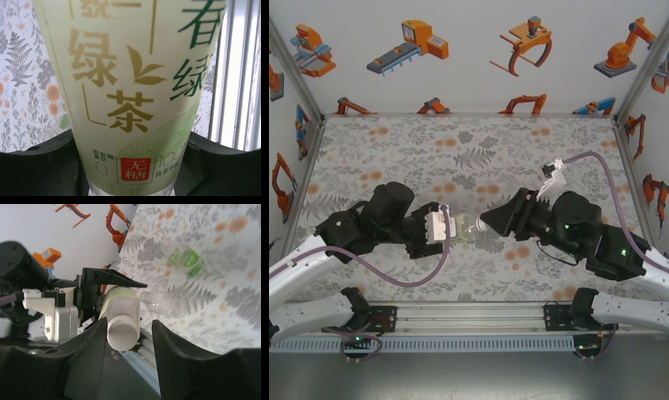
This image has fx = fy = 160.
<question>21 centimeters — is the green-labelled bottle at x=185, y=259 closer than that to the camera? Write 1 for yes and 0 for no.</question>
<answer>0</answer>
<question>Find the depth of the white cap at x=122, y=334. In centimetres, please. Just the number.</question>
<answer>15.1</answer>
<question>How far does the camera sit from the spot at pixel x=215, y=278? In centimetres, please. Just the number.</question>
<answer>42.4</answer>
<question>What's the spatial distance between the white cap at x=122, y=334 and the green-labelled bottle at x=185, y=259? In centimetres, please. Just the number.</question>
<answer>30.7</answer>
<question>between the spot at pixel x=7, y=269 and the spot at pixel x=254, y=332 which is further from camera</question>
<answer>spot at pixel x=254, y=332</answer>
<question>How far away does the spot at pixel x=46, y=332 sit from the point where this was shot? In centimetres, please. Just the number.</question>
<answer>19.6</answer>
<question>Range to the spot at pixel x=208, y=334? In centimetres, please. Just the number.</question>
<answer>40.5</answer>
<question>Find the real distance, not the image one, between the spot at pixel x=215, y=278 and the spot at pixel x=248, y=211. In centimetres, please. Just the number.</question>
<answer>18.3</answer>
